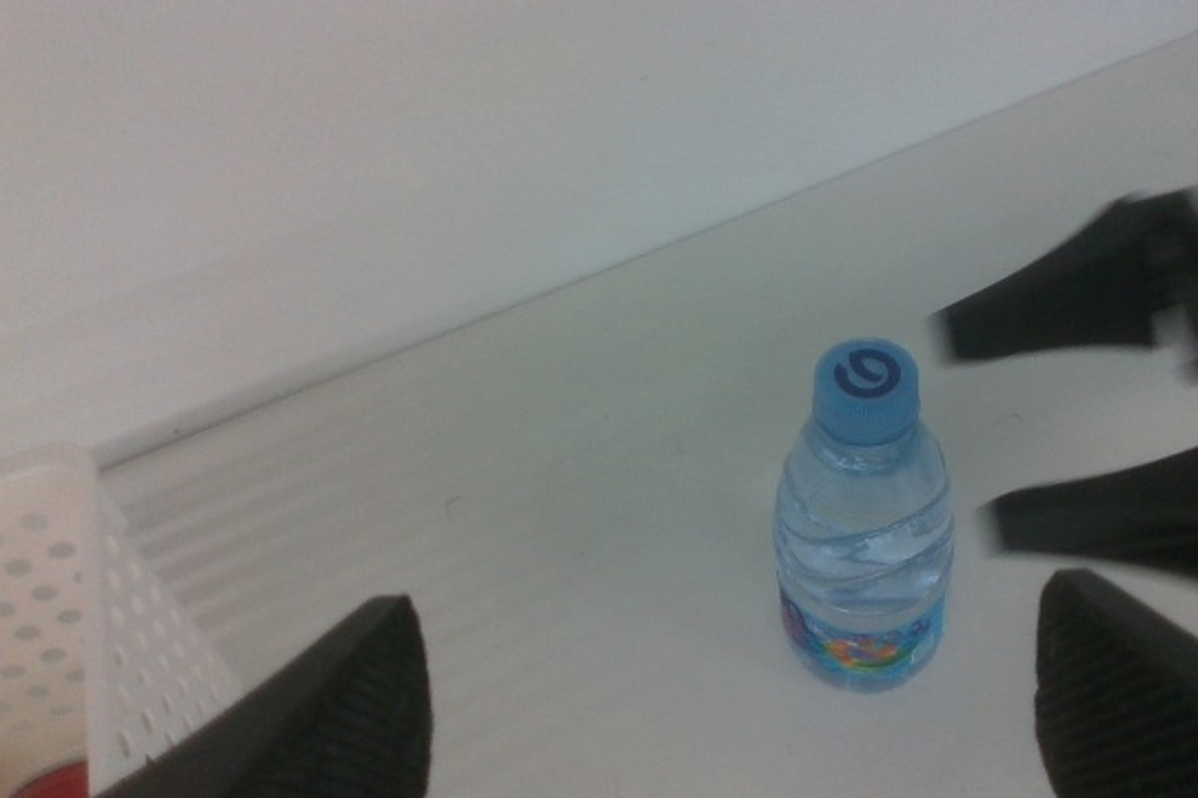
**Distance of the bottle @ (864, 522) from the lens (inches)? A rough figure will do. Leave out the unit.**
13

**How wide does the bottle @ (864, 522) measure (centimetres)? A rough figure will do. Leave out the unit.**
6

